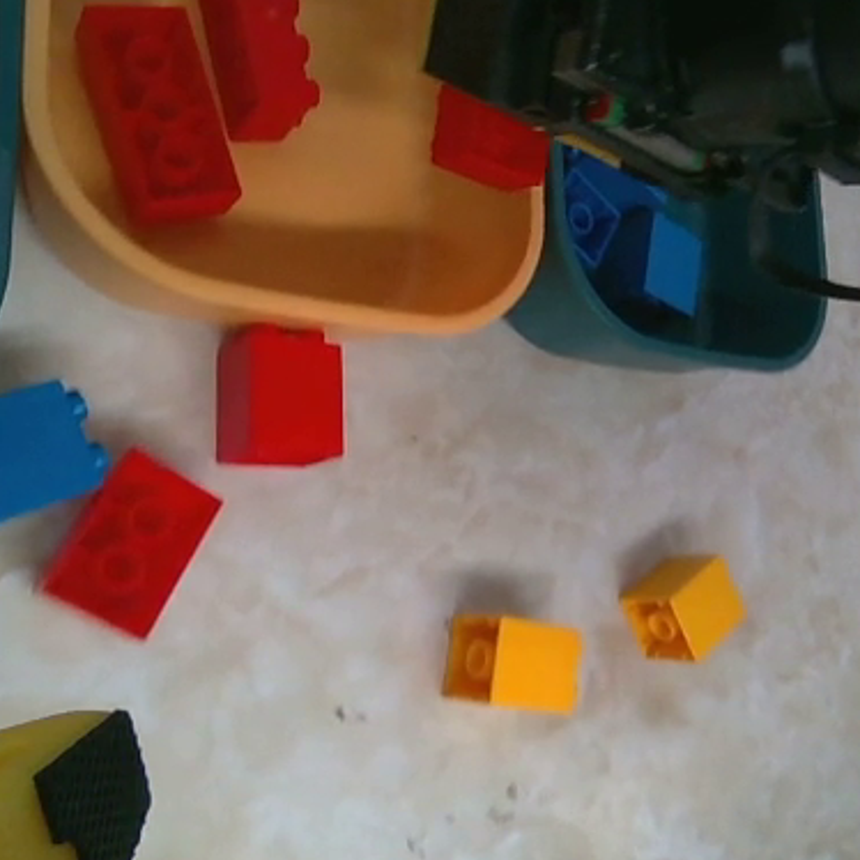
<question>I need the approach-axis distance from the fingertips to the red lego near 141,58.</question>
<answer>23.5 centimeters</answer>
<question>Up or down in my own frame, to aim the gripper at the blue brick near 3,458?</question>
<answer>down</answer>
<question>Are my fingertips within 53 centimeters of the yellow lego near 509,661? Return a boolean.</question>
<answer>true</answer>
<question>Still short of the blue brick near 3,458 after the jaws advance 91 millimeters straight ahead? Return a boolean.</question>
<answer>true</answer>
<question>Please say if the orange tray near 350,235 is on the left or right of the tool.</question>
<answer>left</answer>
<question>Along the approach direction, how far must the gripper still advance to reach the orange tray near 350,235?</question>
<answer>26.9 centimeters</answer>
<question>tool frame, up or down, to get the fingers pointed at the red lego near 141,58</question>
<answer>up</answer>
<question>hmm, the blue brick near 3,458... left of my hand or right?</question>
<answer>left</answer>
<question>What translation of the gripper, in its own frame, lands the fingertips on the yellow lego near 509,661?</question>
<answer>left 0.3 centimeters, then down 14.4 centimeters, then forward 18.6 centimeters</answer>
